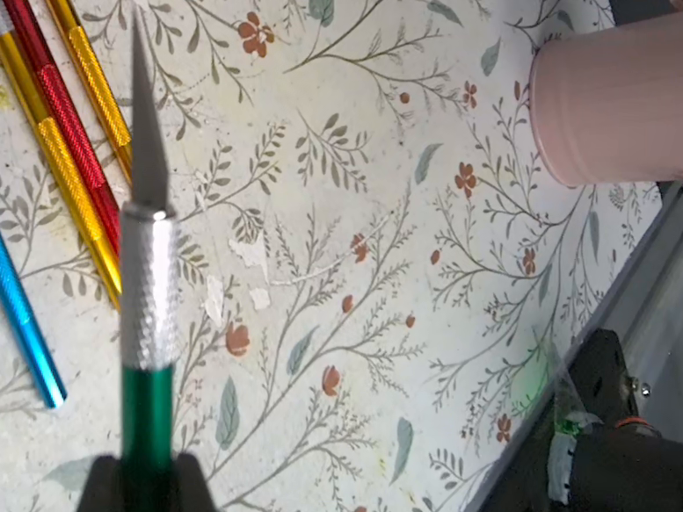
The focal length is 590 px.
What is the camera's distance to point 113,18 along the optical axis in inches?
7.18

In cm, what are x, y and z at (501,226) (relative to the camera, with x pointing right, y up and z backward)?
(8.3, 1.9, -38.7)

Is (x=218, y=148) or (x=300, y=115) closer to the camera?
(x=218, y=148)

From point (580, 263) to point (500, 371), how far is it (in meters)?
0.12

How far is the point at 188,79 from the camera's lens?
209 millimetres

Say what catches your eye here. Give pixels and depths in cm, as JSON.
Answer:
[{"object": "green knife", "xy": [148, 316], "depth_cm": 7.4}, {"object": "pink cup", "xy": [648, 88], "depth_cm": 38.3}]

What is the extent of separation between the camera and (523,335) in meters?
0.40

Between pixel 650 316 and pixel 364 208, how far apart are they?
0.34 meters

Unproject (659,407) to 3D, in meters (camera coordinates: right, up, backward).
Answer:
(0.214, -0.095, -0.555)

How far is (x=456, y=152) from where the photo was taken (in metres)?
0.35

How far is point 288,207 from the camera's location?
25.2cm

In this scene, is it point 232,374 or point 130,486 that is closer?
point 130,486

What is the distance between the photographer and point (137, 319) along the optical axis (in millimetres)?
74

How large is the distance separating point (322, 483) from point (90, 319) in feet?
0.42

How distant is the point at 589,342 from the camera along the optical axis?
1.527 ft

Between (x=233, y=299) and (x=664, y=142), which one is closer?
(x=233, y=299)

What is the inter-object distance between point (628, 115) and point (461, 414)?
0.18m

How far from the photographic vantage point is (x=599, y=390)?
1.499ft
